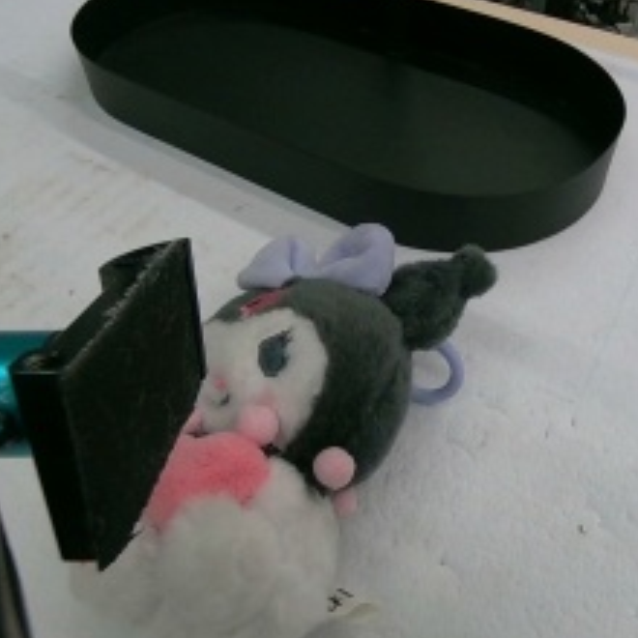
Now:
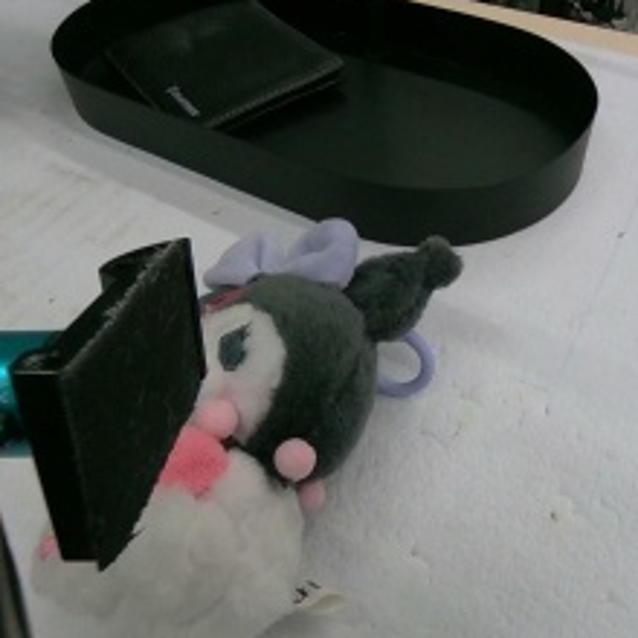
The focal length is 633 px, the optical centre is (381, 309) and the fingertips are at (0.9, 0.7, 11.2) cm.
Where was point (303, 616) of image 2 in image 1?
[335, 625]
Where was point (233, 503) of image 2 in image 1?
[275, 512]
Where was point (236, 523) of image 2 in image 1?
[279, 532]
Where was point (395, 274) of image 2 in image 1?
[433, 281]
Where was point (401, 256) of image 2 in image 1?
[437, 264]
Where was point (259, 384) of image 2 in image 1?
[301, 391]
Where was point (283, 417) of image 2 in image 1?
[323, 425]
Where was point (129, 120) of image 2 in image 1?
[149, 110]
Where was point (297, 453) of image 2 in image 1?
[336, 462]
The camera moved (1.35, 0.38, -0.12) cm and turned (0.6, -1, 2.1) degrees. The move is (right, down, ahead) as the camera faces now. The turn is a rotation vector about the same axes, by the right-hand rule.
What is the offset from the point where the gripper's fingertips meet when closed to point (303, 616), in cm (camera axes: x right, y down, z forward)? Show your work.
Match in image 1: (335, 625)
Lens distortion: small
With the camera's turn undone = (335, 625) rotated by (-0.6, 1, -2.1) degrees = (358, 634)
Shift in x = 358 − 303 = 55 px
Pixels from centre = 358 − 381 = -23 px
Depth = (focal length × move right − pixels from centre × move ahead) ÷ shift = (633 × 1.35 − (-23) × (-0.12)) ÷ 55 = (854.55 − 2.76) ÷ 55 = 851.79 ÷ 55 = 15.5 cm
Right of the camera = (x − centre x) × depth ÷ focal length = (303 − 381) × 15.5 ÷ 633 = -1.9 cm
Down from the camera = (y − centre y) × depth ÷ focal length = (616 − 309) × 15.5 ÷ 633 = 7.5 cm
From the fingertips = (right, down, depth) − fingertips = (-1.9, 7.5, 15.5) − (0.9, 0.7, 11.2) = (-2.8, 6.8, 4.3) cm
Would the fingertips close on that exact spot? no
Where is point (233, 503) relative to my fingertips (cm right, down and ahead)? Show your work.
Match in image 1: (275, 512)
Lens distortion: small
With the camera's turn undone = (275, 512) rotated by (-0.6, 1, -2.1) degrees = (294, 522)
Shift in x = 294 − 233 = 61 px
Pixels from centre = 294 − 381 = -87 px
Depth = (focal length × move right − pixels from centre × move ahead) ÷ shift = (633 × 1.35 − (-87) × (-0.12)) ÷ 61 = (854.55 − 10.44) ÷ 61 = 844.11 ÷ 61 = 13.8 cm
Right of the camera = (x − centre x) × depth ÷ focal length = (233 − 381) × 13.8 ÷ 633 = -3.2 cm
Down from the camera = (y − centre y) × depth ÷ focal length = (503 − 309) × 13.8 ÷ 633 = 4.2 cm
From the fingertips = (right, down, depth) − fingertips = (-3.2, 4.2, 13.8) − (0.9, 0.7, 11.2) = (-4.1, 3.5, 2.6) cm
Would the fingertips close on that exact spot? no
